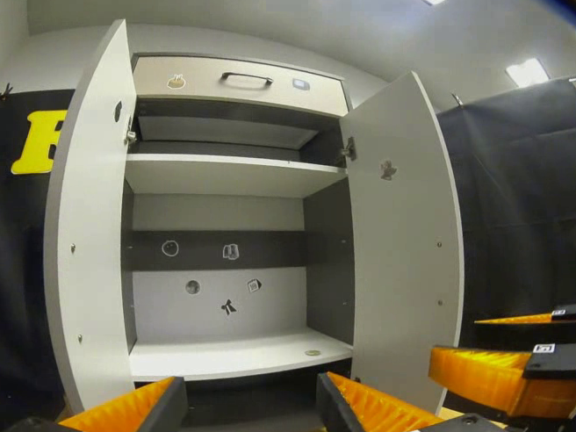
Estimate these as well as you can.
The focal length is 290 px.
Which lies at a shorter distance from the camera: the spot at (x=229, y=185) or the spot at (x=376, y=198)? spot at (x=376, y=198)
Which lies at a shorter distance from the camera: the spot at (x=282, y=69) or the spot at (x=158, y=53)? spot at (x=158, y=53)
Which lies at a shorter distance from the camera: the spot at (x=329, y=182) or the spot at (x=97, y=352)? spot at (x=97, y=352)
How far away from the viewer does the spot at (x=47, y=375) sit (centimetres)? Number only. 53.9
